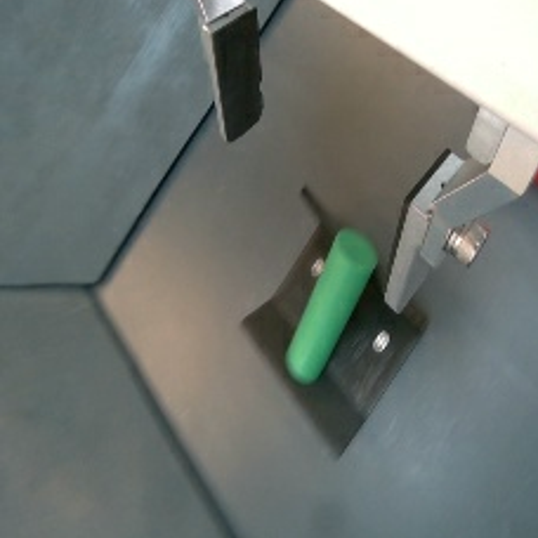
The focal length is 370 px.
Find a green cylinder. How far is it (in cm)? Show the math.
Location: (350, 260)
Endpoints: (310, 298), (348, 317)
Span in pixels = √((348 − 310)² + (317 − 298)²) = 42 px
Physical span ≈ 3.0 cm
Depth = focal length × physical span / span in pixels = 370 × 3.0 / 42 = 26.4 cm
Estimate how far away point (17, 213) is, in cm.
38.8
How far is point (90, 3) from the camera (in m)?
0.360
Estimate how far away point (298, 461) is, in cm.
33.2
